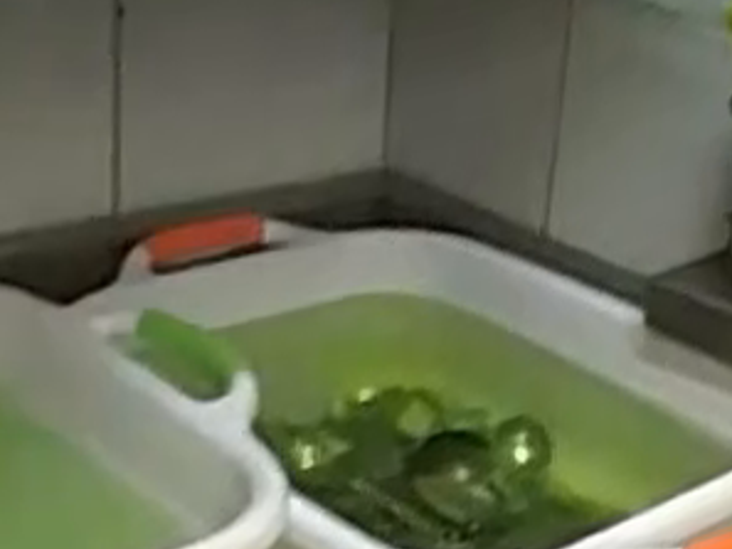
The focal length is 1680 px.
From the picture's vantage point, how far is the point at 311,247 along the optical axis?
1.168 meters

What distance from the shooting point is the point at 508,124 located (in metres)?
1.329

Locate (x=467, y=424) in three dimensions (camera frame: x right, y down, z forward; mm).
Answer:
(63, 94, 1050)

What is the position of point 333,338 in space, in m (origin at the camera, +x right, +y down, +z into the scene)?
(-0.021, 0.042, 1.098)

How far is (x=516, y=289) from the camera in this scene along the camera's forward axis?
3.767ft

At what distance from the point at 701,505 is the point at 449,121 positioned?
0.530m

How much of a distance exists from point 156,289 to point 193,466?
26.3 centimetres

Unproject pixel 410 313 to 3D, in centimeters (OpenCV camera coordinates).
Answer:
(3.0, 2.6, 112.0)

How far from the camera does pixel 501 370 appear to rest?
3.599ft

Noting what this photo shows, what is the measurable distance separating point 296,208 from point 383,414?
0.836 feet

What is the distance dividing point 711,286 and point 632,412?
0.093 meters

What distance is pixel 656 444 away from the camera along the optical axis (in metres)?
1.007

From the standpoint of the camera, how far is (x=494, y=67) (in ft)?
4.121

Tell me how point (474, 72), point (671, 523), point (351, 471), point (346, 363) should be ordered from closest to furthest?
point (671, 523)
point (351, 471)
point (346, 363)
point (474, 72)

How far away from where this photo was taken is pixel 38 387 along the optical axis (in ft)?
3.233

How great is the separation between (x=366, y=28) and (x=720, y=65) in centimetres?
25.6

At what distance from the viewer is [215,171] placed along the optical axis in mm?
1338

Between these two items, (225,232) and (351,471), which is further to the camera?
(225,232)

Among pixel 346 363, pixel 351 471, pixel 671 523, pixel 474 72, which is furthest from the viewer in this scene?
pixel 474 72

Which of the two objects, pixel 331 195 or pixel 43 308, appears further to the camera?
pixel 331 195

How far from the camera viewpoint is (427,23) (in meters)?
1.183

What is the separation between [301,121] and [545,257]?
23.6cm

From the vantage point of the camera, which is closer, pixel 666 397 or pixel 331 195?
pixel 666 397
